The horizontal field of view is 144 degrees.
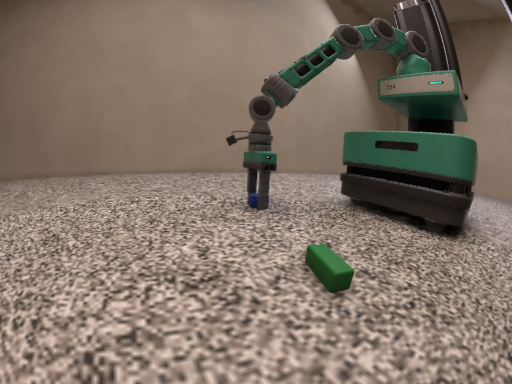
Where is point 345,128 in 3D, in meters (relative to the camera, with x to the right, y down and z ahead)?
(0.992, -0.703, 2.029)

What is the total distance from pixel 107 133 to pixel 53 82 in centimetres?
65.1

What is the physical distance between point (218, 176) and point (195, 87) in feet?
2.227

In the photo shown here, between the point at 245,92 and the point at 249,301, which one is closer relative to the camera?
the point at 249,301

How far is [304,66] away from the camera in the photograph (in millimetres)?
482

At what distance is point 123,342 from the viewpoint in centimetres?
10.9

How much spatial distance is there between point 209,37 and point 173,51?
0.307 m

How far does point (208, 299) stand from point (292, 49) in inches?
79.71

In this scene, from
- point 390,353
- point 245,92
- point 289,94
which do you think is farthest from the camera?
point 245,92

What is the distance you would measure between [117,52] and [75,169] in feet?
2.834

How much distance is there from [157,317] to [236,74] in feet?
5.284

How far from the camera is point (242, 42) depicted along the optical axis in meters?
1.343

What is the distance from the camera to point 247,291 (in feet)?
0.686

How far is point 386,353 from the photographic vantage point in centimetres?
10.8

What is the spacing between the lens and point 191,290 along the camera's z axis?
200 millimetres

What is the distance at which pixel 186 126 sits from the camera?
4.306 feet

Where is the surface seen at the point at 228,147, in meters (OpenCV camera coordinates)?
(-0.206, -0.333, 1.485)

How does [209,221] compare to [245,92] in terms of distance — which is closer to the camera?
[209,221]

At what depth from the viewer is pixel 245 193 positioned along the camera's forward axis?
767 mm

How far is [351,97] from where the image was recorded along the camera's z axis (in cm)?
200.4

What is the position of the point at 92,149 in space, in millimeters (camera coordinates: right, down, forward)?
(-1095, -285, 1032)

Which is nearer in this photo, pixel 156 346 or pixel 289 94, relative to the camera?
pixel 156 346

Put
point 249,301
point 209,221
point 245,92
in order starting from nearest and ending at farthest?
point 249,301
point 209,221
point 245,92
